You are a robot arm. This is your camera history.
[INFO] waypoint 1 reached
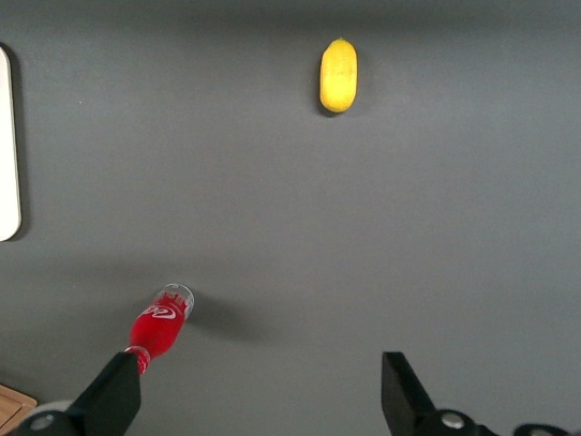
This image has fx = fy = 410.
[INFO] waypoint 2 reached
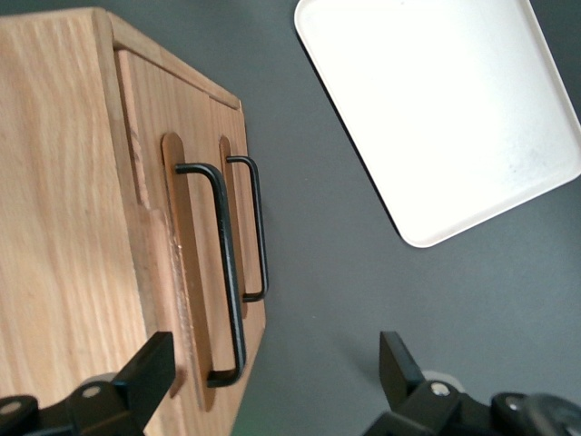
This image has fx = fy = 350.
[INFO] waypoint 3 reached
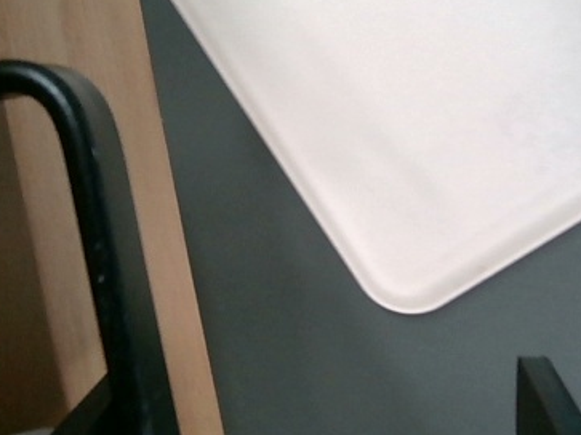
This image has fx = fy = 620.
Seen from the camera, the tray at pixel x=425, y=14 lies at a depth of 36.0 cm.
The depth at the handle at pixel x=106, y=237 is 12.6 cm.
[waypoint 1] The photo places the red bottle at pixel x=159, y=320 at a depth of 47.7 cm.
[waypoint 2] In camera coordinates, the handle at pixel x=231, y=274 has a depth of 24.9 cm.
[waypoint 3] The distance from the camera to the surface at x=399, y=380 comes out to 40.9 cm.
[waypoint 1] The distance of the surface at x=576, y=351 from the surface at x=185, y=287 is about 60.2 cm.
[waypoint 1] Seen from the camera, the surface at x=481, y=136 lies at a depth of 57.5 cm.
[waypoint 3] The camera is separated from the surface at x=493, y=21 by 35.1 cm.
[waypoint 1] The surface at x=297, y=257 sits 59.2 cm from the camera.
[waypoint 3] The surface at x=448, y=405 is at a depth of 40.4 cm.
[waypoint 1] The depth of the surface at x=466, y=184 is 58.5 cm.
